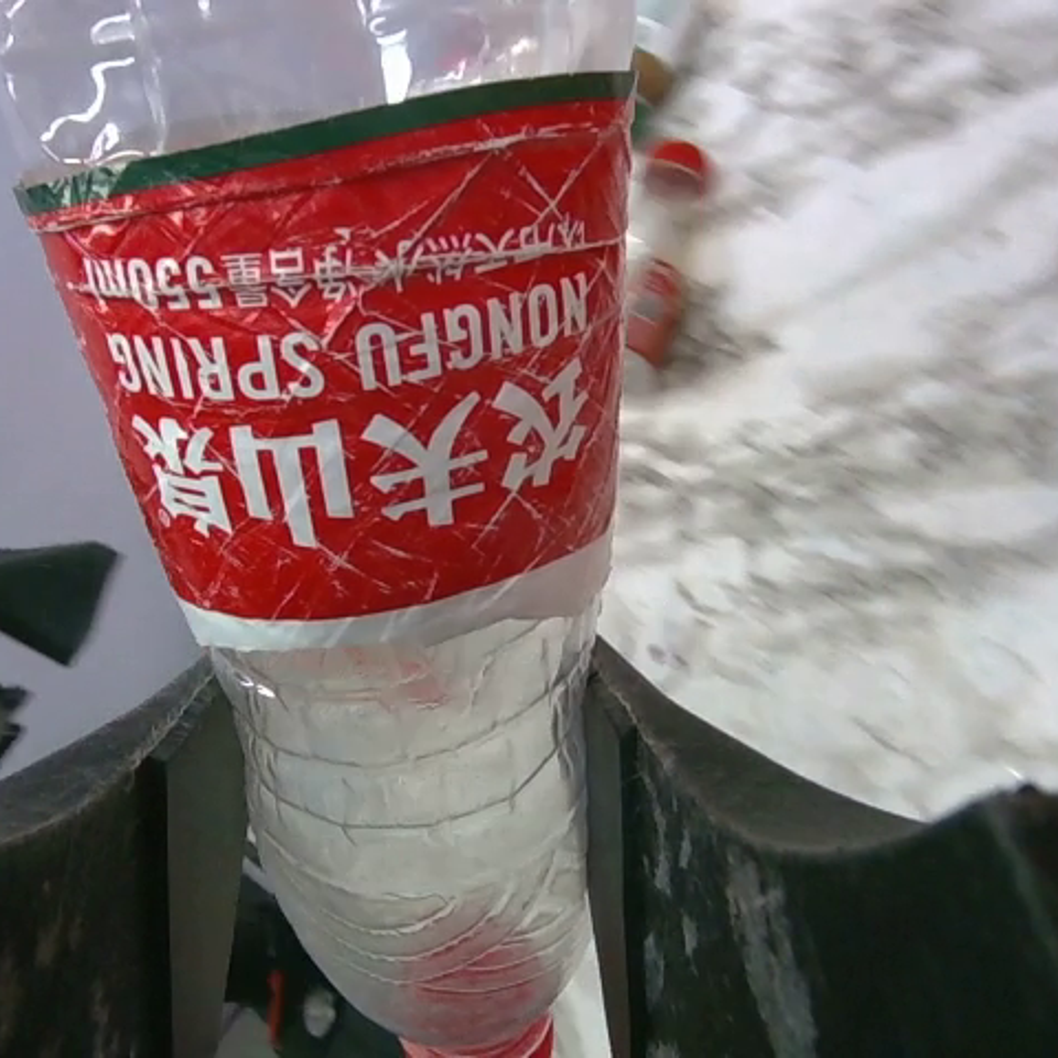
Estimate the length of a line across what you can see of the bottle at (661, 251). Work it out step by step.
Real size ~ 14.8 cm
Endpoints: (640, 394), (678, 141)
Size in pixels = sqrt((678 - 640)**2 + (394 - 141)**2) = 256 px
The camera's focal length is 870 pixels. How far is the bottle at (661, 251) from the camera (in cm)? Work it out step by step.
Depth = focal length * real size / size in pixels = 870 * 14.8 / 256 = 50.3 cm
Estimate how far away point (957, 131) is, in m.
0.402
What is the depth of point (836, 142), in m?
0.451
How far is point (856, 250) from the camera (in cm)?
42.5
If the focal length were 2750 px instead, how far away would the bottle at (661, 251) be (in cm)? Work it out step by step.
Depth = focal length * real size / size in pixels = 2750 * 14.8 / 256 = 159.0 cm
